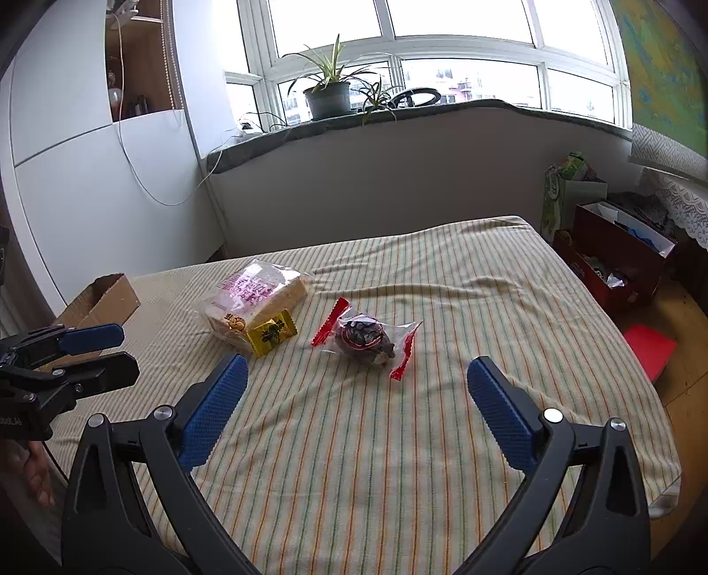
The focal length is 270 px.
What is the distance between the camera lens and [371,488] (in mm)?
128

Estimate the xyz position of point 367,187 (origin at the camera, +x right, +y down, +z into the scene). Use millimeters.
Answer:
(35, -260, 744)

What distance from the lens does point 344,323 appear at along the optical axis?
0.731 ft

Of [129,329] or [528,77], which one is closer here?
[129,329]

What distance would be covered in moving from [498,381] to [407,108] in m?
0.731

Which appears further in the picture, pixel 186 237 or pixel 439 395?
pixel 186 237

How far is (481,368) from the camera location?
9.3cm

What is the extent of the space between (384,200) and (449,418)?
0.681 m

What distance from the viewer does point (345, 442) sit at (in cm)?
15.8

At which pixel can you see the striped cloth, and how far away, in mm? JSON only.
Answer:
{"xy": [398, 420], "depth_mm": 166}

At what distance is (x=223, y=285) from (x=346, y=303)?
0.474 feet

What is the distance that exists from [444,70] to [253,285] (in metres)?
1.514

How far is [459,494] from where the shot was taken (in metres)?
0.113

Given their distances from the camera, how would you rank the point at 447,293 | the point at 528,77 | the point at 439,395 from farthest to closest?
the point at 528,77 > the point at 447,293 > the point at 439,395

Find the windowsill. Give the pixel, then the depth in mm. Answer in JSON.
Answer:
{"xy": [398, 115], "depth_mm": 627}

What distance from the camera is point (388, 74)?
3.730 ft

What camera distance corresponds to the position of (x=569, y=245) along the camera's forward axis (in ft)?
1.938

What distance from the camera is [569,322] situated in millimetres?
188

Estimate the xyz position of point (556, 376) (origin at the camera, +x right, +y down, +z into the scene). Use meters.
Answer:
(0.150, 0.072, 0.153)
